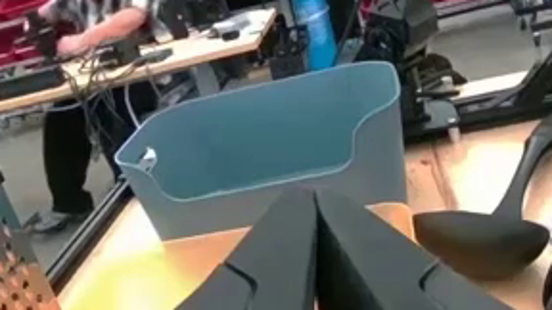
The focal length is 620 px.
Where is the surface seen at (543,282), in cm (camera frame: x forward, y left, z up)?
(45.8, -19.2, -9.1)

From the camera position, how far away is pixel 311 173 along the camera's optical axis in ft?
2.338

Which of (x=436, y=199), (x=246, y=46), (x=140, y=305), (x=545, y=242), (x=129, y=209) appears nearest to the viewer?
(x=545, y=242)

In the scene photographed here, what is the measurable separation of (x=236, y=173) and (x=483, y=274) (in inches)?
13.31

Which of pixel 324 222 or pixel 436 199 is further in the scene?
pixel 436 199

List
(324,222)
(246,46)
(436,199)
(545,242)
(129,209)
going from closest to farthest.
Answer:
(324,222) < (545,242) < (436,199) < (129,209) < (246,46)

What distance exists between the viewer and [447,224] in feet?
1.500

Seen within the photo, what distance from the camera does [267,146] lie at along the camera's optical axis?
28.24 inches

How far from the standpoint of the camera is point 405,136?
0.749 metres

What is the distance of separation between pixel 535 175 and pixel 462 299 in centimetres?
59.1

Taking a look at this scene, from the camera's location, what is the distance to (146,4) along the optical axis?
7.809 feet

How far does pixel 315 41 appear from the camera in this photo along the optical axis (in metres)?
3.472

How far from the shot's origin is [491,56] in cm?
343.7

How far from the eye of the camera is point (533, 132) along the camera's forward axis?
25.62 inches

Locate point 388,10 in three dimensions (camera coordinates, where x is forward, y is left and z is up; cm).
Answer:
(69.1, -12.5, 16.3)

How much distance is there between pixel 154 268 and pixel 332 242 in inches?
17.72

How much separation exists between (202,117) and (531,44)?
3.175 meters

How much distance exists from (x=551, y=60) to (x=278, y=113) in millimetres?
323

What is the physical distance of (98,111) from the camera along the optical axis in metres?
2.514

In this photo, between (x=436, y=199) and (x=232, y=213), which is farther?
(x=436, y=199)

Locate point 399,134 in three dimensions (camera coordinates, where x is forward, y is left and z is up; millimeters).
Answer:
(547, -108, 18)

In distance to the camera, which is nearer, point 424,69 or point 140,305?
point 140,305

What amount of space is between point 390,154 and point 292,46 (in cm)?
287.9
